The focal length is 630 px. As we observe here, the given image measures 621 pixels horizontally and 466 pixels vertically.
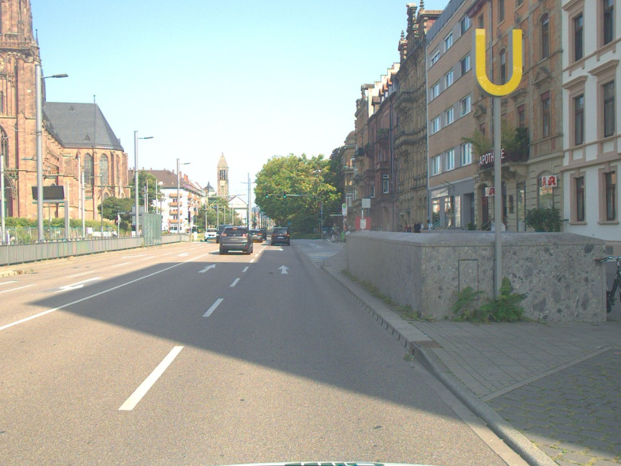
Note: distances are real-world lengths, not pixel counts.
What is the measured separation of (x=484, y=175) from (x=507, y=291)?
1164 inches

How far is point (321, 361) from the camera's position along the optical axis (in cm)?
748

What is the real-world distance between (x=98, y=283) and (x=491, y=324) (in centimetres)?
1247

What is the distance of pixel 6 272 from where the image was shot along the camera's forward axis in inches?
960

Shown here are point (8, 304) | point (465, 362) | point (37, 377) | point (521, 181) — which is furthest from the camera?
point (521, 181)

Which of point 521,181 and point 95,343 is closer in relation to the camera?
point 95,343

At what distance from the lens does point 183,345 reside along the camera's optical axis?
8394 mm

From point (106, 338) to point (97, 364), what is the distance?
181 centimetres

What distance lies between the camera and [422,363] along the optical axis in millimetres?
7450

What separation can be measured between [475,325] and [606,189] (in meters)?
19.7

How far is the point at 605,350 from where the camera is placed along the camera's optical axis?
7.89 metres

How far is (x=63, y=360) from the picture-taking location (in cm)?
724

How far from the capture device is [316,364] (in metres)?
7.31

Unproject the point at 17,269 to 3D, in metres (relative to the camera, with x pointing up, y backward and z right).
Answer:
(-1.44, -25.58, -12.05)

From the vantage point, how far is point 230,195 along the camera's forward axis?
79.0 metres

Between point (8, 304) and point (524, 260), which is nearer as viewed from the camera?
point (524, 260)

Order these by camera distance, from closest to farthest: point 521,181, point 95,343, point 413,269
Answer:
point 95,343 < point 413,269 < point 521,181

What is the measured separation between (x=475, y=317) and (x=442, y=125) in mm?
42786

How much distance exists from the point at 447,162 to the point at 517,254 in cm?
4158

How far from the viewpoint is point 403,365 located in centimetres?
734

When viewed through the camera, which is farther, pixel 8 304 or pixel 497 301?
pixel 8 304

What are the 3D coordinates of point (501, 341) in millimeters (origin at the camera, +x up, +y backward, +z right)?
(-1337, -8184, 2482)

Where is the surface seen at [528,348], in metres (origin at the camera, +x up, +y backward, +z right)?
(-1.37, -7.81, 2.69)
